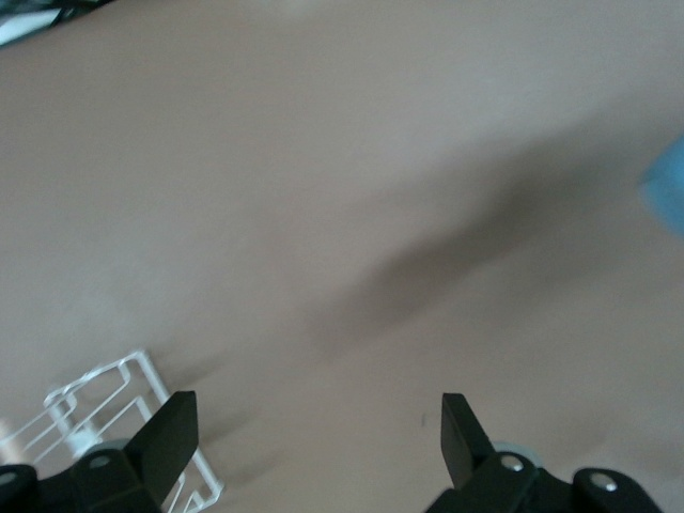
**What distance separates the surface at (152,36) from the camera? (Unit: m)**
The surface at (152,36) sits about 0.523 m away.

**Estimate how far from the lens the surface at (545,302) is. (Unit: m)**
0.602 m.

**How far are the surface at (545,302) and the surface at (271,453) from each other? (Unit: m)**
approx 0.446 m

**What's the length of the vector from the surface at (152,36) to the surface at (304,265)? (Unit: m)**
Roughly 0.350 m in a straight line.

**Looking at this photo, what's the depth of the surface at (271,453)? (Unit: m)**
Approximately 0.574 m.

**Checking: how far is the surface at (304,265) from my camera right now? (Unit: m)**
Estimated at 0.562 m.

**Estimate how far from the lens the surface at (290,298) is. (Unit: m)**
About 0.563 m from the camera.

